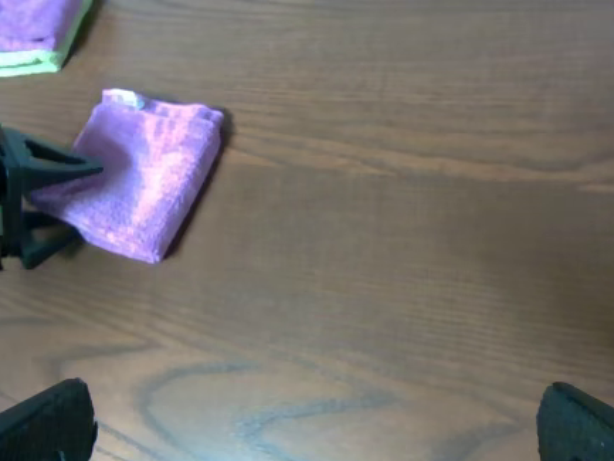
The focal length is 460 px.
Input: Give the distance from the end effector fingertips to the purple cloth strip near 152,139. Reply in plain English.
Output: Approximately 40.7 cm.
